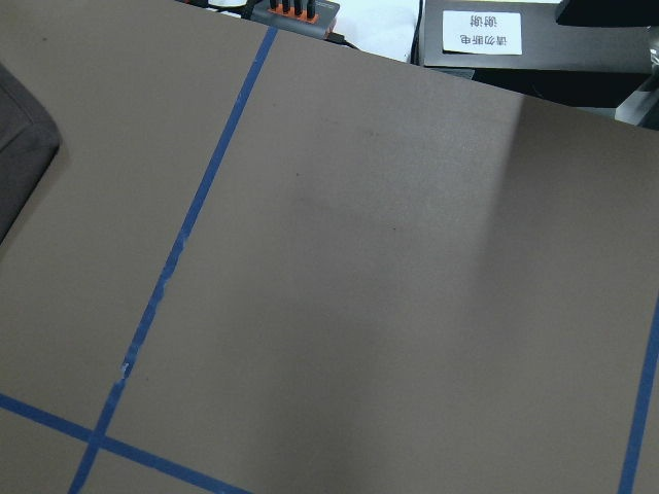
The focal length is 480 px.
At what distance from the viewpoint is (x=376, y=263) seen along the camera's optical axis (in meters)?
0.408

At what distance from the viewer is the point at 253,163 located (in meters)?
0.434

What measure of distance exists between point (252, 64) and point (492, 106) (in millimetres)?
229

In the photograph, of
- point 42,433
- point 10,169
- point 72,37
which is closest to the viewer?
point 42,433

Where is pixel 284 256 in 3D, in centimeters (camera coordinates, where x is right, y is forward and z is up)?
(-4.0, 41.3, -1.0)

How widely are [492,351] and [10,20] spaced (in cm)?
56.6

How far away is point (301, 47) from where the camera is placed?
459 millimetres

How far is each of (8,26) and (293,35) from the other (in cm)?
29.4

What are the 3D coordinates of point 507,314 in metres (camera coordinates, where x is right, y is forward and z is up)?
(0.146, 0.393, -0.057)

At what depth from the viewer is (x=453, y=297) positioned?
39.8 centimetres

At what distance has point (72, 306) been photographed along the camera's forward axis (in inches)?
16.19

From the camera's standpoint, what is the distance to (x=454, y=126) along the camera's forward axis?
1.423 feet

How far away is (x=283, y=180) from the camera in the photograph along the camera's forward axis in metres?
0.429

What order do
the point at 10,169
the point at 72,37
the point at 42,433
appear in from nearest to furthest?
1. the point at 42,433
2. the point at 10,169
3. the point at 72,37

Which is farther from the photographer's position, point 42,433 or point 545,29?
point 545,29

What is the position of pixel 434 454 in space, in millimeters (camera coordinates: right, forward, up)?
(80, 371, -163)

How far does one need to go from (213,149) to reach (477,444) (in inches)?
13.25

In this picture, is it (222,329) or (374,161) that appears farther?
(374,161)

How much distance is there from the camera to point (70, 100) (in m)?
0.459

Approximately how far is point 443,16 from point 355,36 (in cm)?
11.7

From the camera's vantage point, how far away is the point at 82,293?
41.4 cm

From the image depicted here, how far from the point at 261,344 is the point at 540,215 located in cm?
26.3

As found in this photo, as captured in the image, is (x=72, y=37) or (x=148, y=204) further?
(x=72, y=37)
